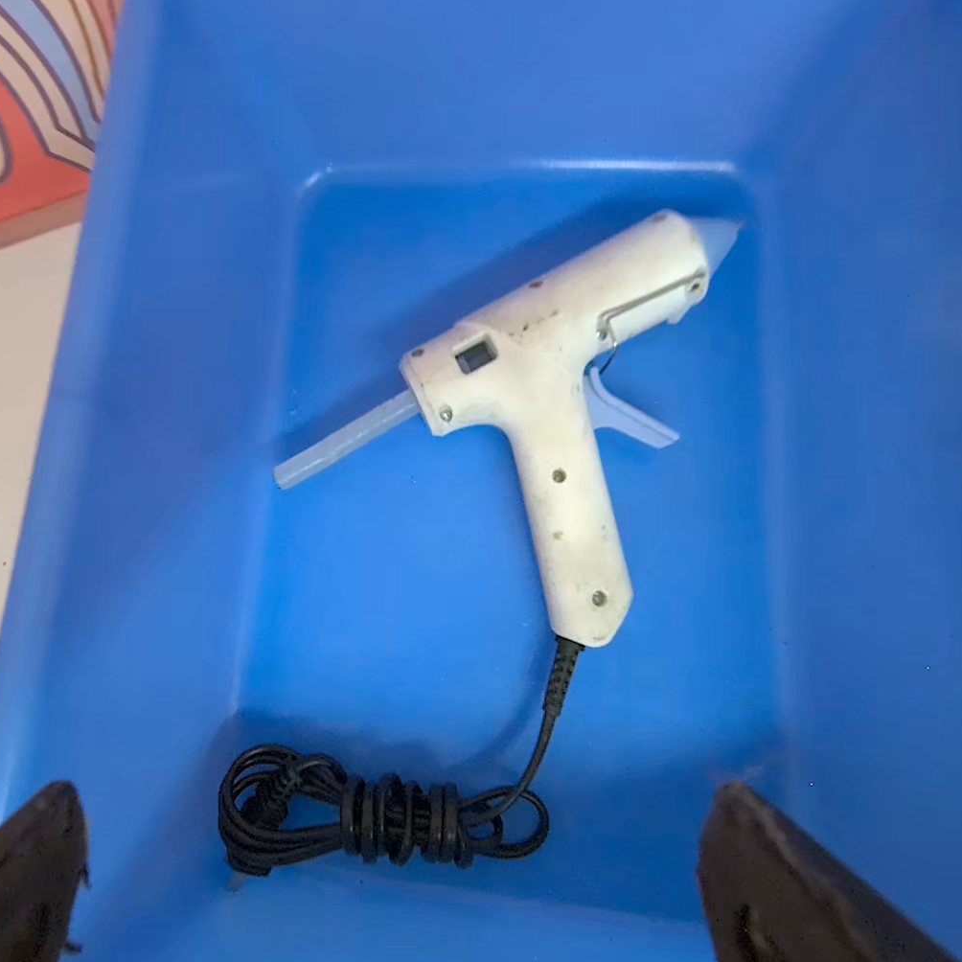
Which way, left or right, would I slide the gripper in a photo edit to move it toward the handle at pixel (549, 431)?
right
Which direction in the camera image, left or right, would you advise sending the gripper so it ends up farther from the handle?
left
